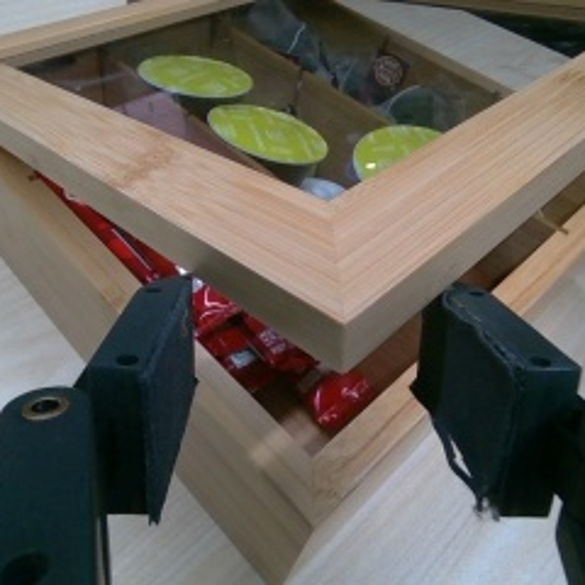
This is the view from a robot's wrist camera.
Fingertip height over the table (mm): 109
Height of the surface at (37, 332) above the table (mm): 0
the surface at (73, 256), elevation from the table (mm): 75
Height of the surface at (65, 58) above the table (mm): 80
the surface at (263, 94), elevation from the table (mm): 71
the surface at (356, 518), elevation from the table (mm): 0
